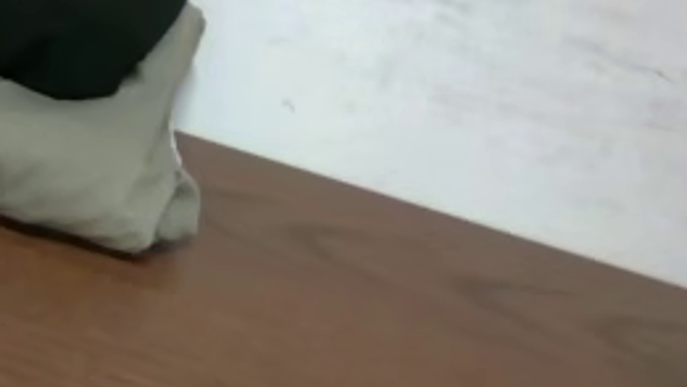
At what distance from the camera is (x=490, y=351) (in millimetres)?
504

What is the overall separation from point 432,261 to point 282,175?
4.81 inches

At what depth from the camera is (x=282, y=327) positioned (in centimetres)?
44.9

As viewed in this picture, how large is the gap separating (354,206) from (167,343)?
0.239 meters

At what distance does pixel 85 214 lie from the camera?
1.380ft

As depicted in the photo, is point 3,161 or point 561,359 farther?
point 561,359

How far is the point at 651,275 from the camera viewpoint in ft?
2.262

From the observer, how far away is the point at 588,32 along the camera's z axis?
23.94 inches

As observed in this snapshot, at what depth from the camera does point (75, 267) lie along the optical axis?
1.401 feet

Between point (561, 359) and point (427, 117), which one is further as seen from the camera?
point (427, 117)

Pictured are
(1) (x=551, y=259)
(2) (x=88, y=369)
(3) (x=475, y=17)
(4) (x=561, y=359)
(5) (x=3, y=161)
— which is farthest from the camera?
(1) (x=551, y=259)

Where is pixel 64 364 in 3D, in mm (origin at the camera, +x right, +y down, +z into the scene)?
(-123, 75, 360)

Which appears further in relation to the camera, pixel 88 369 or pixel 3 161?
pixel 3 161

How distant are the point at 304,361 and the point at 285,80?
0.805 ft

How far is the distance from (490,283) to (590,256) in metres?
0.130

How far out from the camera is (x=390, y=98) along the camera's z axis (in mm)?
621

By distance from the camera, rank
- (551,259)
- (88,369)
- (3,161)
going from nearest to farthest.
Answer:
(88,369) < (3,161) < (551,259)

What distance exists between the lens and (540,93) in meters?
0.624

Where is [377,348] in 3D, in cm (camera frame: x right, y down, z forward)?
(1.7, 8.3, 46.4)

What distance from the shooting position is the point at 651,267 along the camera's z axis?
0.686 metres

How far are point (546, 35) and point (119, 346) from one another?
36.6cm

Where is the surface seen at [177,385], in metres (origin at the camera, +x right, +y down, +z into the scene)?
(-0.075, 0.087, 0.376)

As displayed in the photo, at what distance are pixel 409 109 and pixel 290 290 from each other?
194mm
